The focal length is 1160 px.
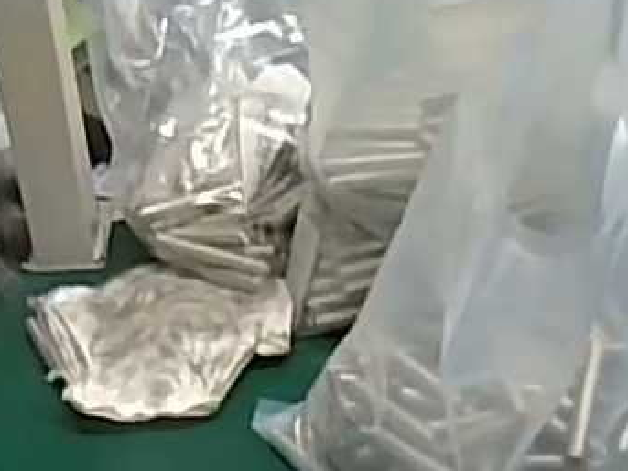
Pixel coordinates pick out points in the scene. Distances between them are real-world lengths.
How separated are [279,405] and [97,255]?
0.15 m

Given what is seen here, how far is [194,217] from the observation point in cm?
57.6

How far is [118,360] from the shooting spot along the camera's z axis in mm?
516

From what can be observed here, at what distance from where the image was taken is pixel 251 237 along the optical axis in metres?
0.56

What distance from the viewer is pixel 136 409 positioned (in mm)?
485

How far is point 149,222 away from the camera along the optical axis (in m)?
0.57

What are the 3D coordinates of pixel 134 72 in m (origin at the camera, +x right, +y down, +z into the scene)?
(-0.094, -0.084, 0.603)

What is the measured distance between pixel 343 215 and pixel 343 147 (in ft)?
0.14

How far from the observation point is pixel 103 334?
0.54m

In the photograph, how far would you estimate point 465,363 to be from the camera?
1.327 feet

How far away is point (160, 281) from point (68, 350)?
7.5 cm

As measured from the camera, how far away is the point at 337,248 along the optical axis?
53.3cm

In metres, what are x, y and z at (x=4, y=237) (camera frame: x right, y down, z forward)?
(-0.163, 0.001, 0.603)

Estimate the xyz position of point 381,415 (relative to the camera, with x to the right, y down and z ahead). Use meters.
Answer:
(0.023, 0.063, 0.402)

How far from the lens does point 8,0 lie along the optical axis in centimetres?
50.3

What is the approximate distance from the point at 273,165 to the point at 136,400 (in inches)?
6.14
